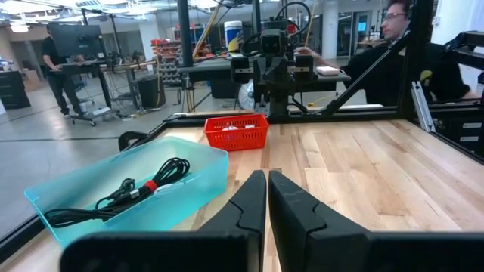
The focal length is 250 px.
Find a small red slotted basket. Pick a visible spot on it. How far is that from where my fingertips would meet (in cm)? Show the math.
Where the fingertips would meet: at (266, 181), depth ≈ 11.0 cm
Small red slotted basket: at (240, 139), depth ≈ 57.6 cm
Ahead = object depth − fingertip depth = 57.6 − 11.0 = 46.6 cm
Right of the fingertips ≈ -1.8 cm
Down from the fingertips ≈ -1.7 cm
Straight-line distance = √(ahead² + right² + down²) = √(46.6² + (-1.8)² + (-1.7)²) = 46.7 cm
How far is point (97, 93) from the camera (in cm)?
364.1
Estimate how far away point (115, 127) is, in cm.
316.3
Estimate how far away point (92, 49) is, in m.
3.351
